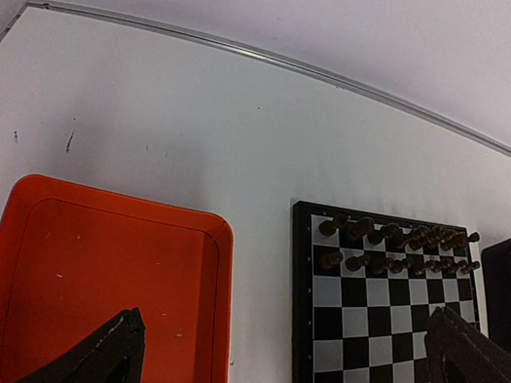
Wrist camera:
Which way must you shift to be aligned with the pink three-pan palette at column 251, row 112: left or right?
not in view
